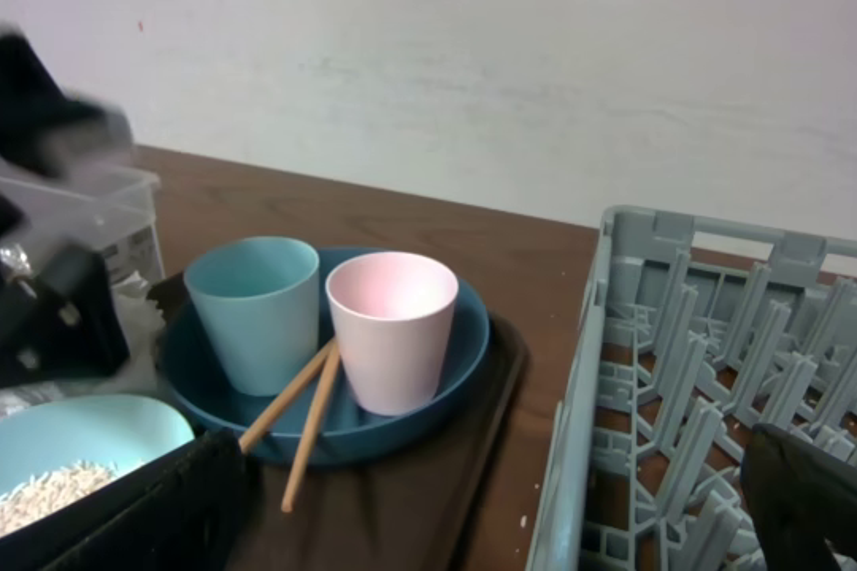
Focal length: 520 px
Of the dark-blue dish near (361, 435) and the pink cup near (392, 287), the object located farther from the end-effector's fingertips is the pink cup.
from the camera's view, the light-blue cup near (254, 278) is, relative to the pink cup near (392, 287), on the left.
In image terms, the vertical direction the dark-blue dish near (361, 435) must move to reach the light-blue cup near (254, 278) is up.
